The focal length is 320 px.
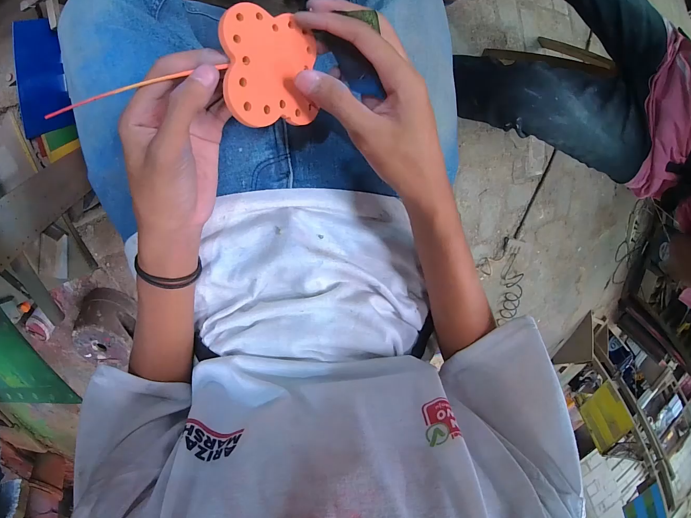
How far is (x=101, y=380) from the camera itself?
216 millimetres

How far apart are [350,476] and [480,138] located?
1.00m

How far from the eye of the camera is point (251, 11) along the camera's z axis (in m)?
0.13

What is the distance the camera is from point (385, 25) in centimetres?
17.2

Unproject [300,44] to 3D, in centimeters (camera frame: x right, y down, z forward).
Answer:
(-2.2, -13.6, 17.0)

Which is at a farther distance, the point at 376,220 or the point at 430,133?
the point at 376,220

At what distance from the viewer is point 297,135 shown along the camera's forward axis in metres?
0.25

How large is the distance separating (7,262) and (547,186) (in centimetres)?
153.2

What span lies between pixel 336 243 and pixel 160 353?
0.18 m

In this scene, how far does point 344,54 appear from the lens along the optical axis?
193mm

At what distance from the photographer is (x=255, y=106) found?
0.15 metres

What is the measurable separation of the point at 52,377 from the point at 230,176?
0.988ft

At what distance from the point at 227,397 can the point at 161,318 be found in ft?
0.30

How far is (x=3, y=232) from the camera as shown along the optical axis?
251mm

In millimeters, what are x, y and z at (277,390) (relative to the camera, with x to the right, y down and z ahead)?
(-53, 108, 245)

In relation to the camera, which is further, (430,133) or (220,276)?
(220,276)

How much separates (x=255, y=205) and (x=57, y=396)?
0.34 metres

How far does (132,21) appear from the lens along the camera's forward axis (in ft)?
0.56

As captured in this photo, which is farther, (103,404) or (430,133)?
(103,404)

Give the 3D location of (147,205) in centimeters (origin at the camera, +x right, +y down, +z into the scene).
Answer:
(-11.3, -3.2, 15.9)

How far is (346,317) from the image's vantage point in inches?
11.22
